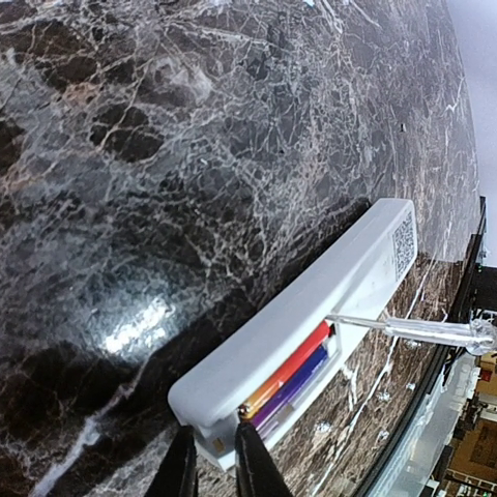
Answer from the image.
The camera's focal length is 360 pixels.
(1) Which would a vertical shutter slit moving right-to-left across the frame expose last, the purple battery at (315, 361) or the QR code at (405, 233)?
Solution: the purple battery
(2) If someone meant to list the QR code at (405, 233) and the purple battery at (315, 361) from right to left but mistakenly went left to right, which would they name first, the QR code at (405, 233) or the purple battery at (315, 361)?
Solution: the purple battery
